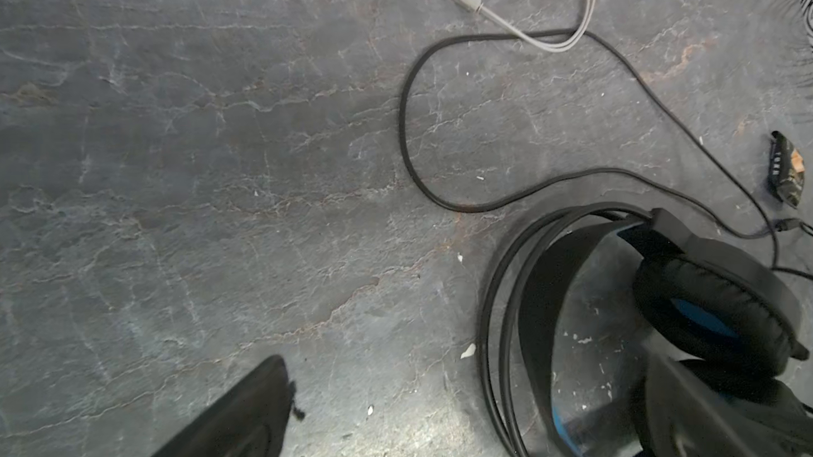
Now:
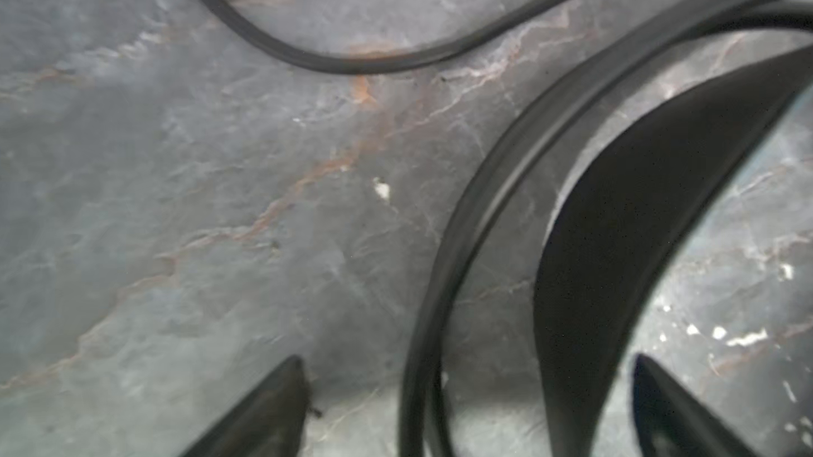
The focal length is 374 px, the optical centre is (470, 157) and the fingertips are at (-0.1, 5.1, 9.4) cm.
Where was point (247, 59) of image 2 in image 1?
[421, 200]
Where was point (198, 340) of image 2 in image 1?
[380, 318]
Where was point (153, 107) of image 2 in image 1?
[385, 213]
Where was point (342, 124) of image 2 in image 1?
[449, 229]
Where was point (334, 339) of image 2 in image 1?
[434, 323]
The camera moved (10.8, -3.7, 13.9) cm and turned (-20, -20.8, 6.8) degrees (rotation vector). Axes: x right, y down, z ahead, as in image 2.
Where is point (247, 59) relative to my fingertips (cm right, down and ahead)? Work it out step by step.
In image 1: (421, 200)
Lens distortion: small
Without the rotation = (421, 200) rotated by (20, 20.8, -6.8) degrees = (558, 63)
Shift in x = 558 − 247 = 311 px
Pixels from centre = 558 − 470 = 88 px
Depth = (focal length × move right − pixels from centre × move ahead) / shift = (374 × 10.8 − 88 × 13.9) / 311 = (4039.2 − 1223.2) / 311 = 2816 / 311 = 9.1 cm
Right of the camera ≈ -5.4 cm
Down from the camera ≈ -2.2 cm
From the fingertips = (right, down, depth) − fingertips = (-5.4, -2.2, 9.1) − (-0.1, 5.1, 9.4) = (-5.3, -7.3, -0.3) cm
Would the fingertips close on that exact spot? no
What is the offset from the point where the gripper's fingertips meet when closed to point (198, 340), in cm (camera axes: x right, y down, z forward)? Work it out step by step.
In image 1: (380, 318)
Lens distortion: small
Without the rotation = (380, 318) rotated by (20, 20.8, -6.8) degrees = (531, 177)
Shift in x = 531 − 198 = 333 px
Pixels from centre = 531 − 470 = 61 px
Depth = (focal length × move right − pixels from centre × move ahead) / shift = (374 × 10.8 − 61 × 13.9) / 333 = (4039.2 − 847.9) / 333 = 3191.3 / 333 = 9.6 cm
Right of the camera ≈ -7.0 cm
Down from the camera ≈ 4.4 cm
From the fingertips = (right, down, depth) − fingertips = (-7.0, 4.4, 9.6) − (-0.1, 5.1, 9.4) = (-6.9, -0.7, 0.2) cm
Would the fingertips close on that exact spot? no
